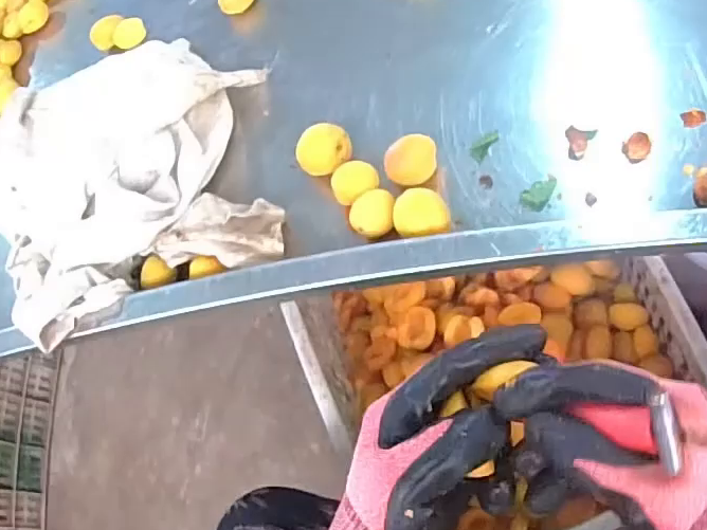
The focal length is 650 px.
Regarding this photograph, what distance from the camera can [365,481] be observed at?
29.1cm

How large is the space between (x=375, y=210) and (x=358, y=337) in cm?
33.2

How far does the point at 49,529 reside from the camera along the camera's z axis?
1014mm

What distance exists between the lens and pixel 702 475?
0.231m

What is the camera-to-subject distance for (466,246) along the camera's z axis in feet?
1.434

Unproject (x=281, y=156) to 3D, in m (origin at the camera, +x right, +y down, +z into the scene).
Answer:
(-0.068, -0.100, 0.595)

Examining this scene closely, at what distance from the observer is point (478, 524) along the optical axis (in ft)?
1.882

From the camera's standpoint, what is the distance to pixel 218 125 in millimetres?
615

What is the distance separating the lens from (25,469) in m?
1.014

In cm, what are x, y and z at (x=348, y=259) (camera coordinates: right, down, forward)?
(-0.4, -0.4, 46.5)

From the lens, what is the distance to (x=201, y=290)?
50.7cm

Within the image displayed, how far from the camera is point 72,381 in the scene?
1.107 m

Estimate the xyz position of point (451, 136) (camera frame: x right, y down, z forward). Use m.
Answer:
(0.078, -0.110, 0.544)

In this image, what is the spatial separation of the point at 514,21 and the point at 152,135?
0.346 m
